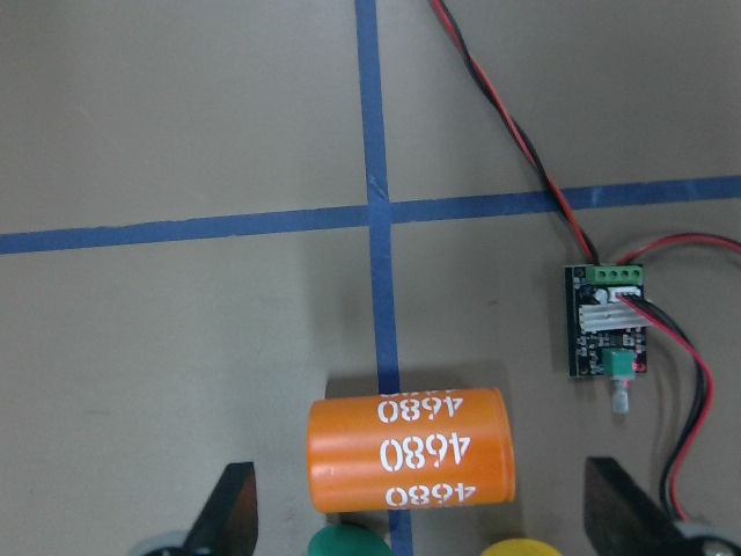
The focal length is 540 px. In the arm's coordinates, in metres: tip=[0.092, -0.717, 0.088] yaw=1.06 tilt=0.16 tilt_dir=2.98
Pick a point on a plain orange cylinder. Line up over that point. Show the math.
Plain orange cylinder: pixel (433, 448)
Where the gripper would land: (413, 431)
Offset right in the image ~ 0.008 m
Offset up in the image ~ -0.006 m
Image right, in the arm's axes = (cos(yaw), sin(yaw)) = (cos(1.06), sin(1.06)) = (0.489, 0.872)
Image up, in the arm's axes = (-sin(yaw), cos(yaw)) = (-0.872, 0.489)
Move = offset right * image right + offset up * image up = 0.008 * (0.489, 0.872) + (-0.006) * (-0.872, 0.489) = (0.009, 0.004) m
New position = tip + move = (0.092, -0.717) + (0.009, 0.004) = (0.101, -0.713) m
Length of the move = sqrt(0.009**2 + 0.004**2) = 0.010 m
Lined up already (within 0.02 m)? 0.010 < 0.02, so yes
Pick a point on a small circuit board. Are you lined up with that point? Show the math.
Small circuit board: pixel (606, 329)
Where the gripper would land: (413, 431)
Offset right in the image ~ 0.085 m
Offset up in the image ~ 0.037 m
Image right, in the arm's axes = (cos(yaw), sin(yaw)) = (cos(1.06), sin(1.06)) = (0.489, 0.872)
Image up, in the arm's axes = (-sin(yaw), cos(yaw)) = (-0.872, 0.489)
Move = offset right * image right + offset up * image up = 0.085 * (0.489, 0.872) + 0.037 * (-0.872, 0.489) = (0.009, 0.092) m
New position = tip + move = (0.092, -0.717) + (0.009, 0.092) = (0.101, -0.625) m
Length of the move = sqrt(0.009**2 + 0.092**2) = 0.092 m
Lined up (within 0.02 m)? 0.092 >= 0.02, so no
